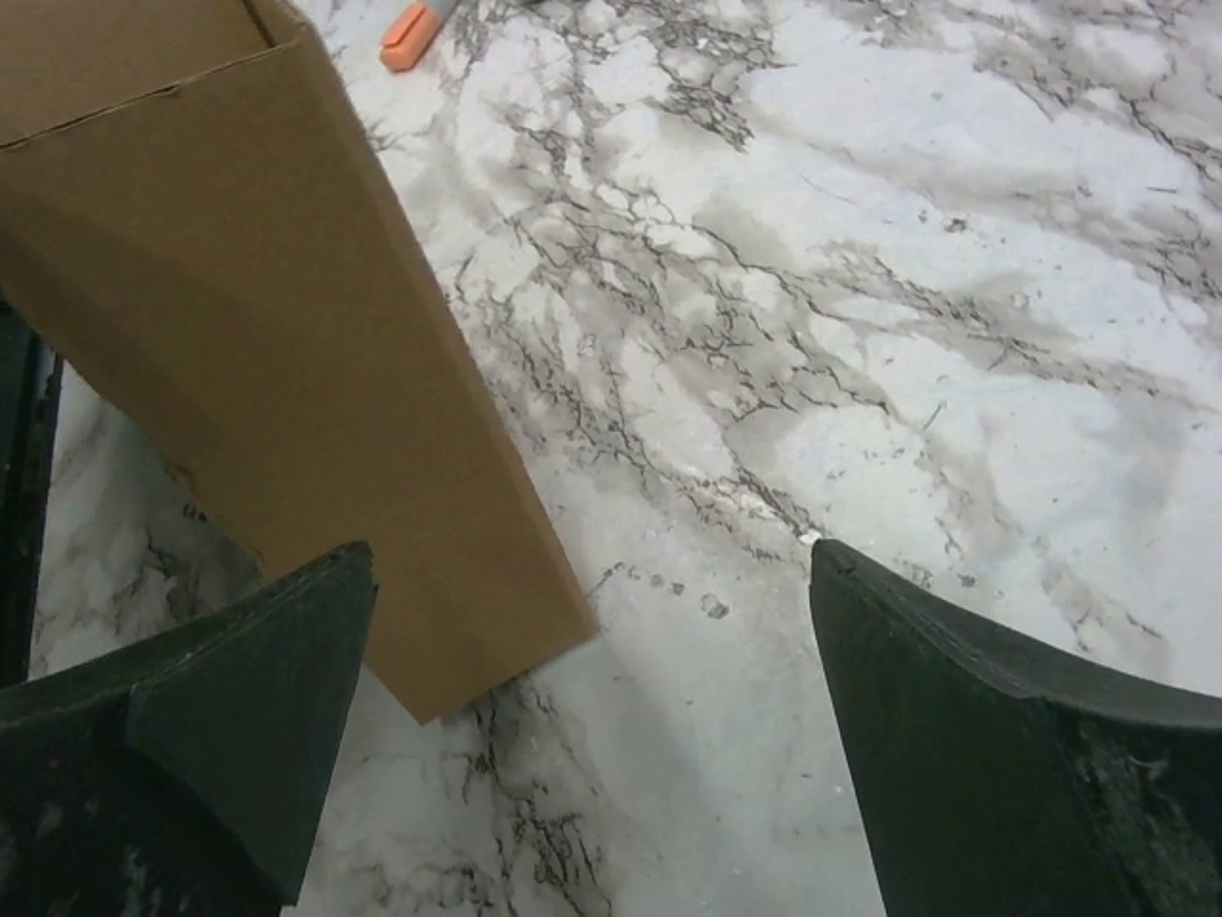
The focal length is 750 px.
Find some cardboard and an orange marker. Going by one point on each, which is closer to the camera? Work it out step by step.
Cardboard: at (210, 247), depth ≈ 12.0 cm
Orange marker: at (405, 42), depth ≈ 45.9 cm
Comparison: 12.0 < 45.9
Closer: cardboard
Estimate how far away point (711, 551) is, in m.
0.242
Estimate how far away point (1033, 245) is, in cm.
25.9
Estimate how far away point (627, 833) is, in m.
0.208
